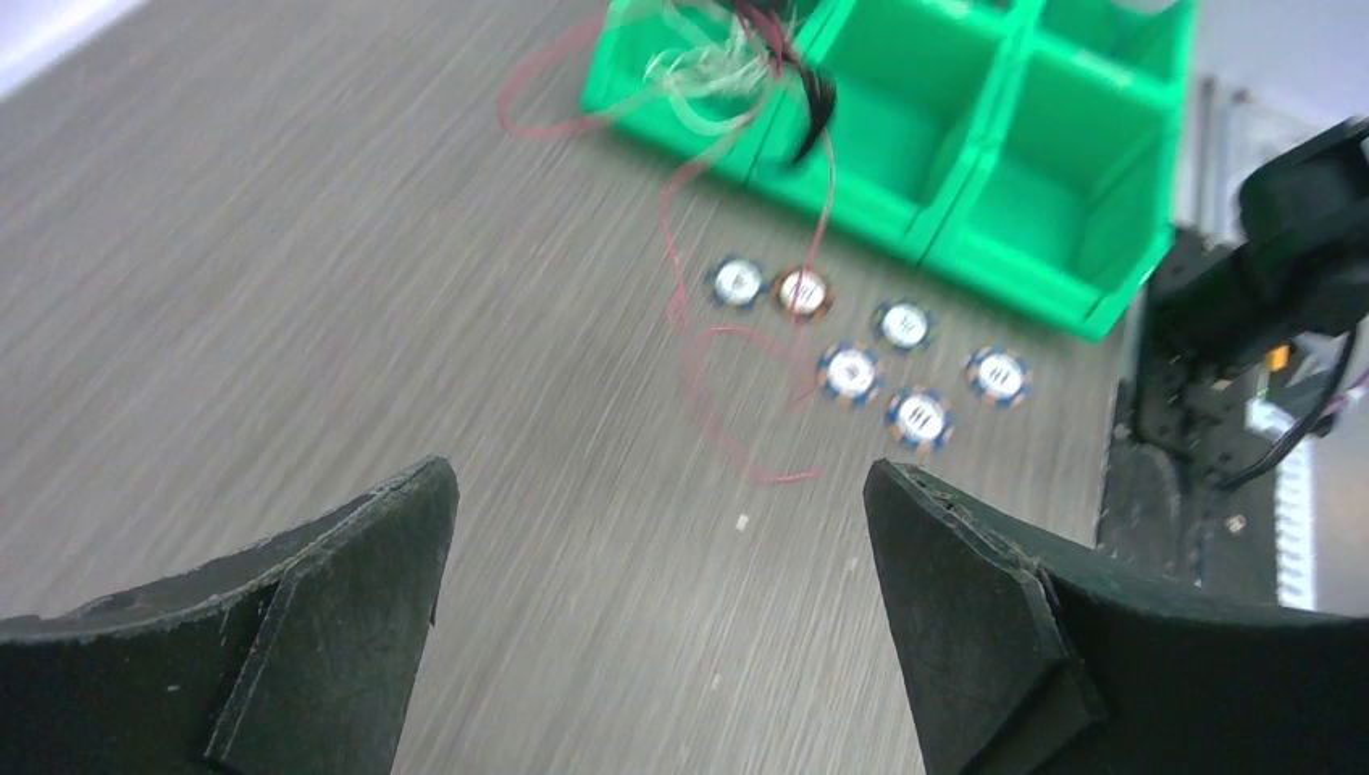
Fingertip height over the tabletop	21.4 centimeters
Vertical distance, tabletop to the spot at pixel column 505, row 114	0.0 centimeters
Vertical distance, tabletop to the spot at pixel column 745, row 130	4.8 centimeters
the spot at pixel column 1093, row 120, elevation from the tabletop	5.2 centimeters
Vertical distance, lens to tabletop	35.4 centimeters
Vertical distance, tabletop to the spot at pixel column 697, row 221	0.0 centimeters
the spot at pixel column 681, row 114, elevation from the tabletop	4.2 centimeters
